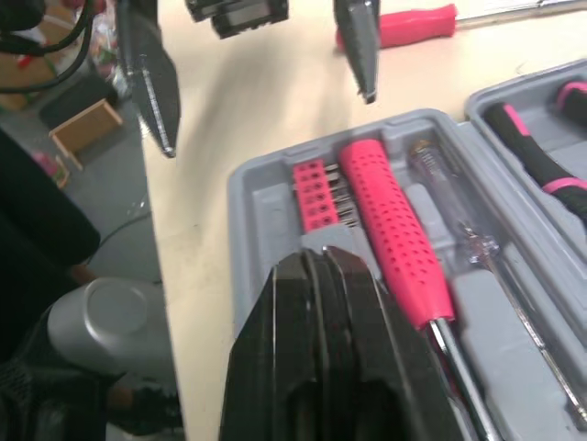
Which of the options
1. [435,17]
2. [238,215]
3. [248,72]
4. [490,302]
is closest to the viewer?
[490,302]

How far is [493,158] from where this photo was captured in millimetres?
165

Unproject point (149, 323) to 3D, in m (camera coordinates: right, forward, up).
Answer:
(-0.144, 0.362, -0.103)

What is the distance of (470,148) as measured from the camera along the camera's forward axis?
0.554 ft

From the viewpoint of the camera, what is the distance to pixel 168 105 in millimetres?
134

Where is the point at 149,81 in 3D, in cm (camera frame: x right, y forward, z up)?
(-5.0, 12.7, 4.9)

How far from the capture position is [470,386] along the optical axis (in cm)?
11.5

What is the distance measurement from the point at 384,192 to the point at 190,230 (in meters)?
0.12

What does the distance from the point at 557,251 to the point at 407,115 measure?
0.10m

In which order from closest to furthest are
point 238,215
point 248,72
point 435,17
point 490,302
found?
point 490,302
point 238,215
point 435,17
point 248,72

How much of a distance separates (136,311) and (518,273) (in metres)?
0.34

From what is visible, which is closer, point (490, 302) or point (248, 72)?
point (490, 302)

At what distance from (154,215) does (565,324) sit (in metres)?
0.22

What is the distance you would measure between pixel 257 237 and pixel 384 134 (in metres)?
0.09

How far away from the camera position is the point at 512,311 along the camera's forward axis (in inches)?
4.87

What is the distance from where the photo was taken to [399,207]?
6.42 inches

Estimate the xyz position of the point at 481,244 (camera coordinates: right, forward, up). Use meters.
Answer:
(0.077, 0.146, -0.010)

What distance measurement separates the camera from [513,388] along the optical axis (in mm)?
110

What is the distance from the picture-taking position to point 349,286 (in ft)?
0.23

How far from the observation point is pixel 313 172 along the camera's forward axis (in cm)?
19.0

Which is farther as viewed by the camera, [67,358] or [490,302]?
[67,358]

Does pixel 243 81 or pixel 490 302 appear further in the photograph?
pixel 243 81

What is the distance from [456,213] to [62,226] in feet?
2.92
